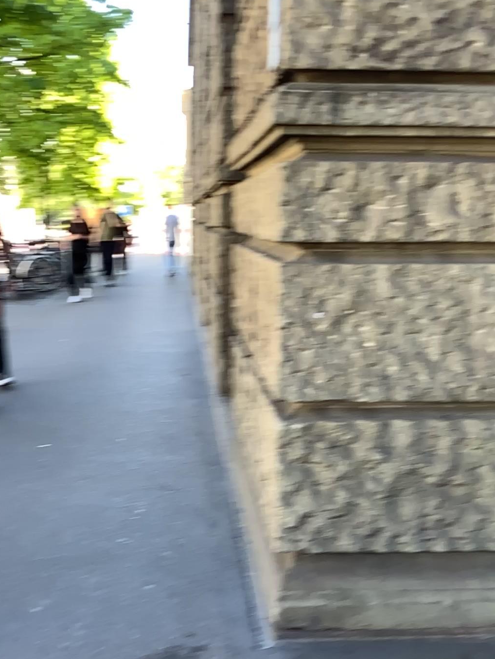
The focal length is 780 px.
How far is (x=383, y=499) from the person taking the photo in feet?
8.35

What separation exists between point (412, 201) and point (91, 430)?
3.14m

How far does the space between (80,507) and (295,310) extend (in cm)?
181

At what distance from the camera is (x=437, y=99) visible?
7.72 ft

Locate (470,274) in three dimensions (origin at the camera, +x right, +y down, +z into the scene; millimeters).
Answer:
(701, -173, 2464)

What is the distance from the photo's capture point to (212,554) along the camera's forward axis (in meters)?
3.18

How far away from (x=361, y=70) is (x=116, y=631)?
1960 millimetres

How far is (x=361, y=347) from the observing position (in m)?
2.47

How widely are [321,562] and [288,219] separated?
3.72 feet

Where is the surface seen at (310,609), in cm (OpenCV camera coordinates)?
(21, 93, 257)

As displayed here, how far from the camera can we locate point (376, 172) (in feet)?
7.81

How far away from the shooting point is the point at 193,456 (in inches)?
178

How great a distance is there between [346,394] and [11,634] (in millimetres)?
1363

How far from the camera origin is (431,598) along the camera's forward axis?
2611mm

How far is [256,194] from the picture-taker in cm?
244

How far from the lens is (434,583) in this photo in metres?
2.61

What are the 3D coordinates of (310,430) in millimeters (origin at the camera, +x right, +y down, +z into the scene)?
(202, 327, 2497)

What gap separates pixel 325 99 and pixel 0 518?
2.38 metres
